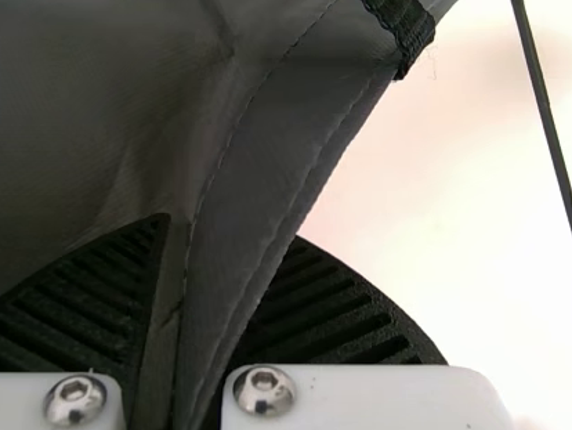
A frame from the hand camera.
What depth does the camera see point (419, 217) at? 40.9 centimeters
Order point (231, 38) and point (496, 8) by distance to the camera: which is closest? Point (231, 38)
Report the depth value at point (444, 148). 43.0 centimeters
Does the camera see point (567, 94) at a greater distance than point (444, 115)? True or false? True
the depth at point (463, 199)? 43.5 centimeters
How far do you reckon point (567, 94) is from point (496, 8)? 11.3 centimeters
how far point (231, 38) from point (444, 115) 25.6 centimeters
